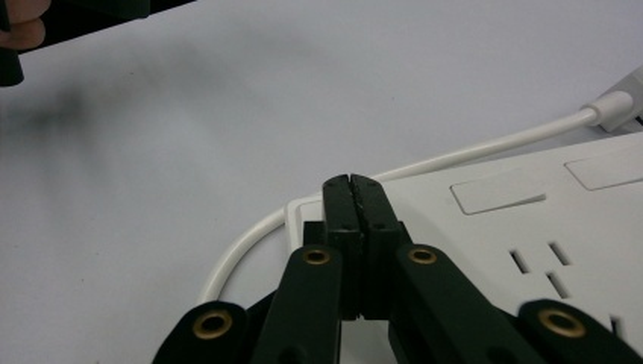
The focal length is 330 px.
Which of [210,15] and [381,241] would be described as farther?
[210,15]

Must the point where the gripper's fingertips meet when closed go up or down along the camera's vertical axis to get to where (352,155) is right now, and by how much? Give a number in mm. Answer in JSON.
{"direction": "up", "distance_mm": 20}

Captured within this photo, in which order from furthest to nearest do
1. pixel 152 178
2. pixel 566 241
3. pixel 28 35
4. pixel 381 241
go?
pixel 28 35
pixel 152 178
pixel 566 241
pixel 381 241

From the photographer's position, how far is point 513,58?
216 millimetres

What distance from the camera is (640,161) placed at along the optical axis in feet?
0.391

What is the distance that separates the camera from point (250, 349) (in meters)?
0.055

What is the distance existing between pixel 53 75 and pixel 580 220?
371 millimetres

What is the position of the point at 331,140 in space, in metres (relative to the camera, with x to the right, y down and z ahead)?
(0.006, -0.023, 0.184)

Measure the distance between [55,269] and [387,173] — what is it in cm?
15.8

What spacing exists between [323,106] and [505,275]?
0.141 metres

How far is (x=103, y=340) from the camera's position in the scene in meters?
0.127

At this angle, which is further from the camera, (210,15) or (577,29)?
(210,15)

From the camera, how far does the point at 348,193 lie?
94mm

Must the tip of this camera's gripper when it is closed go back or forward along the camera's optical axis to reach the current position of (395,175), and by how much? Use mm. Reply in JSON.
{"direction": "forward", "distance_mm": 34}

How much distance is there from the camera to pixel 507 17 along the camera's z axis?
253mm

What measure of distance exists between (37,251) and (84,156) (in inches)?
2.57

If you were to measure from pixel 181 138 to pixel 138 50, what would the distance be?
14.8 cm

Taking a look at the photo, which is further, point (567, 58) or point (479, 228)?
point (567, 58)

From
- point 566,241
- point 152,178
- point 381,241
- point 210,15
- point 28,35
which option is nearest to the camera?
point 381,241

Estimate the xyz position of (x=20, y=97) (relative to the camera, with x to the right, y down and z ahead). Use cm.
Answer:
(-23.7, -6.6, 25.9)

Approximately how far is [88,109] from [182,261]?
16.4 cm

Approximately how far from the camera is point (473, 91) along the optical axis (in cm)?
19.8

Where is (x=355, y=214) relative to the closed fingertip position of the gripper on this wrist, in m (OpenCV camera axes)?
(0.000, 0.002, -0.029)

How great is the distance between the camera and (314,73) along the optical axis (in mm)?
231

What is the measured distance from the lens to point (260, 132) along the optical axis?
0.196 metres

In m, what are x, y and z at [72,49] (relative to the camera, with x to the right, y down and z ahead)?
(-0.234, -0.124, 0.307)

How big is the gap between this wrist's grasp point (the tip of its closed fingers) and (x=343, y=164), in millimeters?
60
